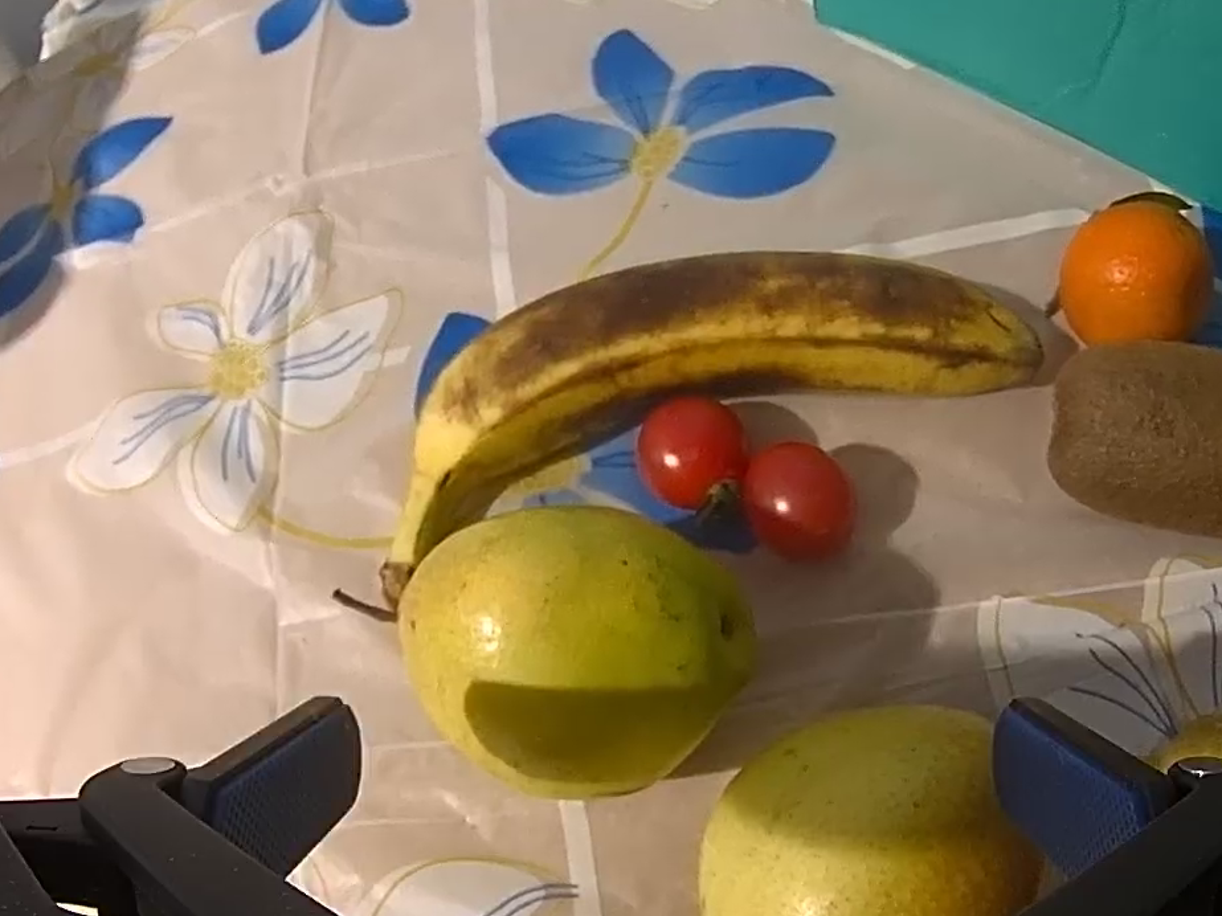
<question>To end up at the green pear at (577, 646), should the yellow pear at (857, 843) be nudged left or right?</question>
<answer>left</answer>
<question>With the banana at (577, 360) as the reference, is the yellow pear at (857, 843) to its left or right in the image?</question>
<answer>right</answer>
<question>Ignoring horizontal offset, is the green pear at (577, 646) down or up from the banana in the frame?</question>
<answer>down</answer>
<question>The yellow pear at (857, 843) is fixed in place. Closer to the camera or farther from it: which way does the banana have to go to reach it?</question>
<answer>closer</answer>
